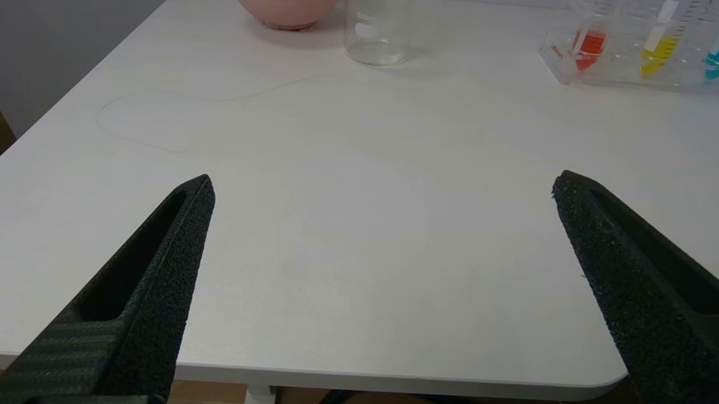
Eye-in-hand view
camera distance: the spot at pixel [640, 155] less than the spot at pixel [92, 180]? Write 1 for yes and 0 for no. 0
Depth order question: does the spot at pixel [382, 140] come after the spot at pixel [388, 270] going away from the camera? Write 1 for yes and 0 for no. 1
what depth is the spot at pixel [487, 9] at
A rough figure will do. 603 millimeters
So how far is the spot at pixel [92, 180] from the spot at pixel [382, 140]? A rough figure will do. 223 millimeters
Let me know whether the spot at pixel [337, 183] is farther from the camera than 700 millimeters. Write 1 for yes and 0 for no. 0
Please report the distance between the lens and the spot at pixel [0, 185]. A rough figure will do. 294 millimeters
